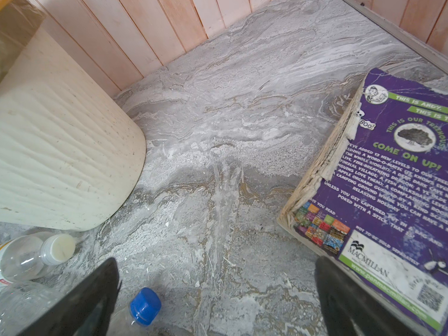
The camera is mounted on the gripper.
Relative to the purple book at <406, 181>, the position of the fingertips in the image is lower.
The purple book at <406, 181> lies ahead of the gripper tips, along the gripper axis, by 8 centimetres.
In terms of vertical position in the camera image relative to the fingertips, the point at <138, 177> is further up.
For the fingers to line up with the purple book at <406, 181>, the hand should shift 17 centimetres to the right.
